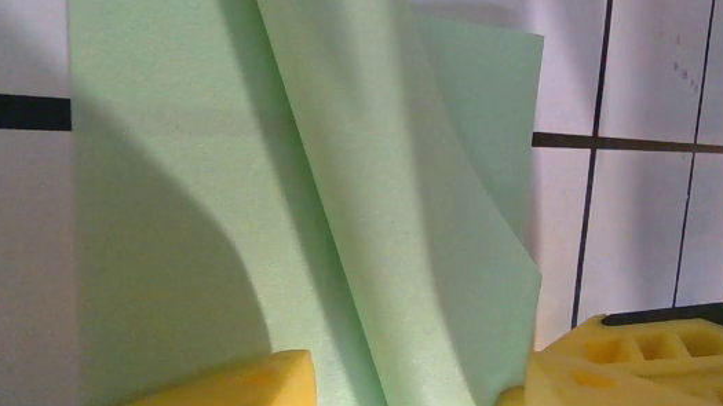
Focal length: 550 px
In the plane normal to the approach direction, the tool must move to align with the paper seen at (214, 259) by 31 millimeters left and 25 millimeters up.
